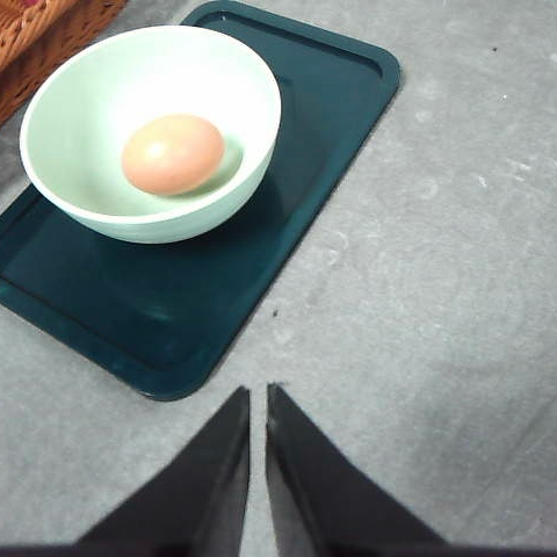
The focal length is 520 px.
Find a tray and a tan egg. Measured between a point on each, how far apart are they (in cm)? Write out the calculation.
Tray: at (224, 289), depth ≈ 28.5 cm
Tan egg: at (172, 152), depth ≈ 28.6 cm
Gap in the image plane ≈ 8.0 cm
Depth gap = 28.6 - 28.5 = 0.1 cm
Distance = √(gap in the image plane² + depth gap²) = √(8.0² + 0.1²) = 8.0 cm
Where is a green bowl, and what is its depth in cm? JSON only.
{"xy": [98, 197], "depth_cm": 29.5}
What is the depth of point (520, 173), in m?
0.31
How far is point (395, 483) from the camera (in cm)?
23.8
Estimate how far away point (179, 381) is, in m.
0.26
